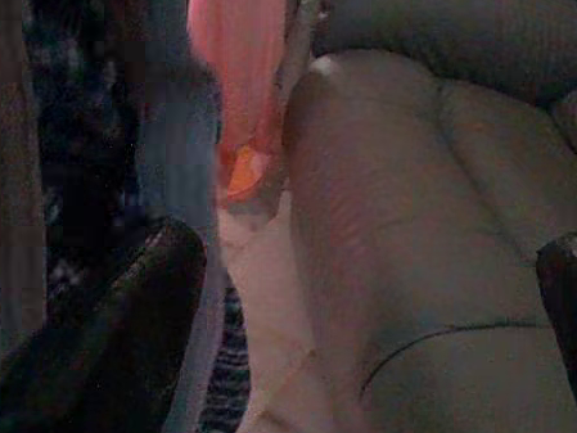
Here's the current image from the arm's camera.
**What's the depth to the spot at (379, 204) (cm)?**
62.0 centimeters

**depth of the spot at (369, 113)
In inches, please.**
29.5 inches

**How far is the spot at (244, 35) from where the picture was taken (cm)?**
77.4 centimeters

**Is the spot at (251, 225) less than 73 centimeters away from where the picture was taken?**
no

